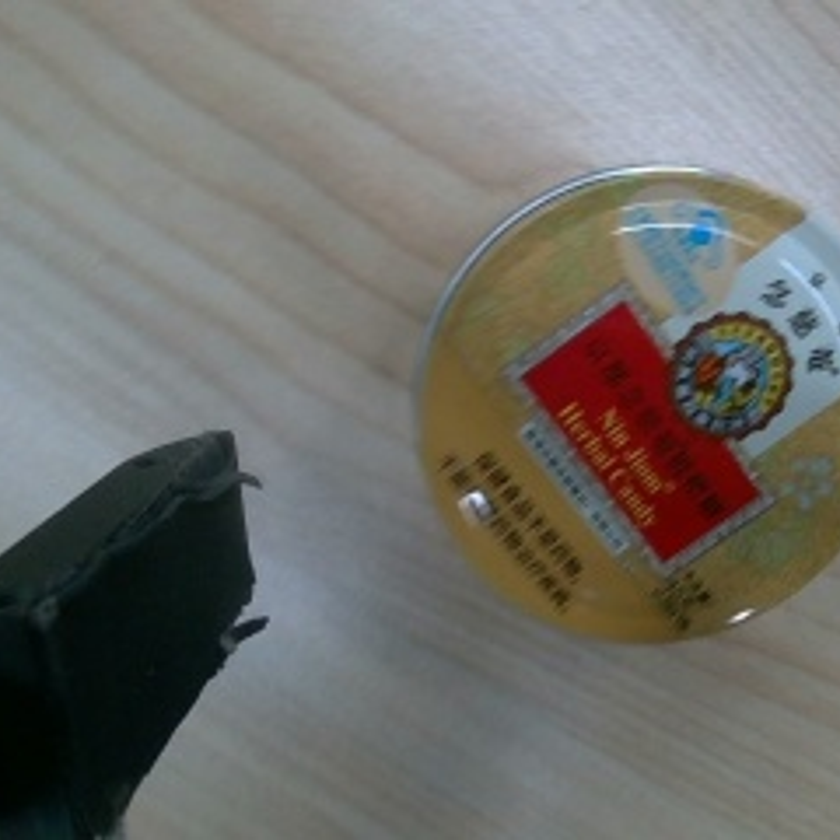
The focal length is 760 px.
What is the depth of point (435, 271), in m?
0.122
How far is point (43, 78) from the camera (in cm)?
11.0
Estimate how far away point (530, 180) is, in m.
0.119
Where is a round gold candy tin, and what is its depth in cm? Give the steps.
Position in the image: (663, 383)
Edge pixels: (659, 169), (659, 638)
Apparent size = 638 - 169 = 469 px
Actual size ~ 6.8 cm
Distance from the camera = focal length * actual size / apparent size = 760 * 6.8 / 469 = 11.0 cm
